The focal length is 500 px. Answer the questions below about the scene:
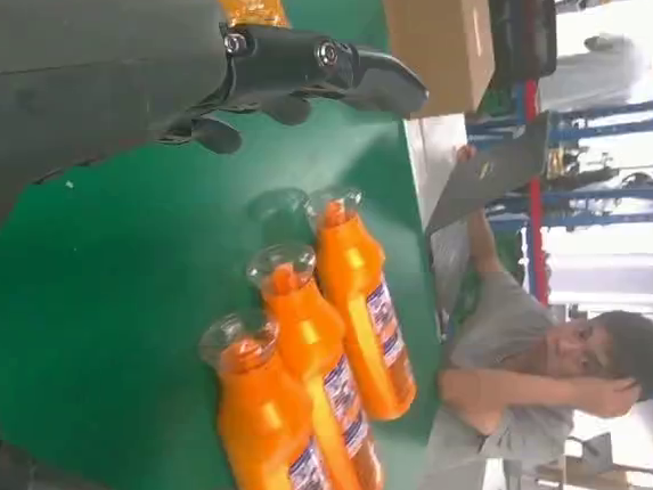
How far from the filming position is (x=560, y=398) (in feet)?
3.124

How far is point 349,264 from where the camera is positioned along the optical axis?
0.551 m

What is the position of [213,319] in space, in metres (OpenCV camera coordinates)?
(-0.096, 0.063, 0.413)

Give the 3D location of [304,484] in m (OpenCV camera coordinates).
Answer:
(-0.018, 0.200, 0.409)

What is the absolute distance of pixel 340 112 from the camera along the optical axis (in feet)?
2.194

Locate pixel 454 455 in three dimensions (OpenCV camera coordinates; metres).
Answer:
(0.263, 0.436, 1.029)

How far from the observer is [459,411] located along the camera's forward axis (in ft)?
3.324

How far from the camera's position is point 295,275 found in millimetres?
451

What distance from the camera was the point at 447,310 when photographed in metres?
1.141

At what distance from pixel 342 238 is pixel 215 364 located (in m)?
0.217

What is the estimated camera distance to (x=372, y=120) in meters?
0.768

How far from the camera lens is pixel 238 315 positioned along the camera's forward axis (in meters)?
0.431

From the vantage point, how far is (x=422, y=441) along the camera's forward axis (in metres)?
0.912
